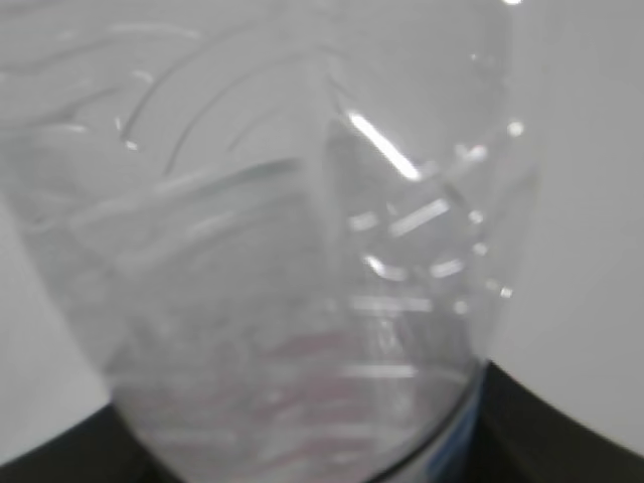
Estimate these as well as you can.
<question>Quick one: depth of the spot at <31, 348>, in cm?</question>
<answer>28.2 cm</answer>
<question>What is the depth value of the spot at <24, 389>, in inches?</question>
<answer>10.8 in</answer>
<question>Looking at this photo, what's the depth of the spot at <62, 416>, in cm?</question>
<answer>27.9 cm</answer>
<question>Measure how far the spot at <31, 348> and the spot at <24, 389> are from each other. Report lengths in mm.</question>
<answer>22 mm</answer>
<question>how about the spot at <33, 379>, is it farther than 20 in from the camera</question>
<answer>no</answer>
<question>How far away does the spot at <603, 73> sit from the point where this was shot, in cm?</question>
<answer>29.7 cm</answer>
